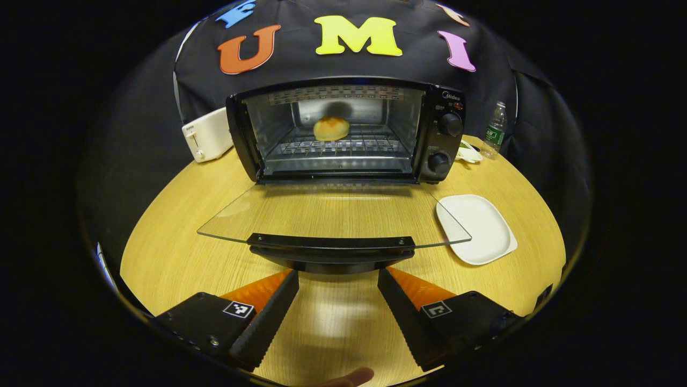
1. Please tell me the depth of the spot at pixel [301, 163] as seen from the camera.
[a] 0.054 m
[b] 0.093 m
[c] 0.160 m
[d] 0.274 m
[d]
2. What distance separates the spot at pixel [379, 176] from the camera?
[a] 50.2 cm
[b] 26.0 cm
[b]
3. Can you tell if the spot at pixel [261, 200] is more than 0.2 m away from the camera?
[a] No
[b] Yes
[b]
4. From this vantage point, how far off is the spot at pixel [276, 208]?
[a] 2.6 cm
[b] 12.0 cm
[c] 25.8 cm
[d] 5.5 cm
[c]
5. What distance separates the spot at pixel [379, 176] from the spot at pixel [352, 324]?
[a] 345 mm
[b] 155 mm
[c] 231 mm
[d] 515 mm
[c]
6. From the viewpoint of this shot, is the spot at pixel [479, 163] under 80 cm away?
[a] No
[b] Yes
[b]
